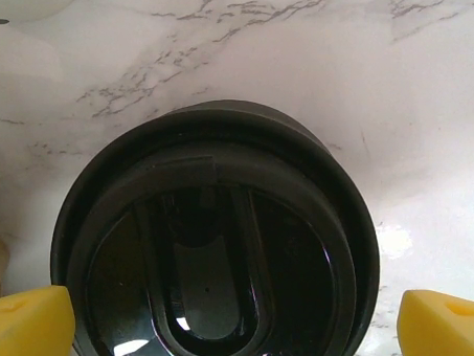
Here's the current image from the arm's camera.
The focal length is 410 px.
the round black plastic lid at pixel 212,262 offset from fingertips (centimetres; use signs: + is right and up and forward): (-0.5, +0.9, +0.5)
